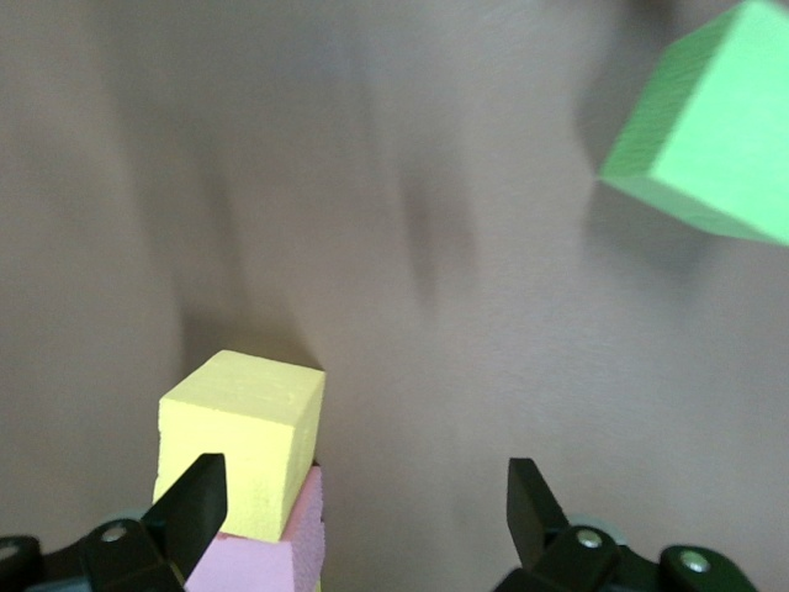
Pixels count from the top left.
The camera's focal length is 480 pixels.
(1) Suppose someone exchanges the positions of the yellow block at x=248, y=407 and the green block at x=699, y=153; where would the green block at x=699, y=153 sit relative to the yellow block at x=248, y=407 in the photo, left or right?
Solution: left
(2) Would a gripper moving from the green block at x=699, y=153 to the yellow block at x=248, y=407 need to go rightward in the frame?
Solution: no
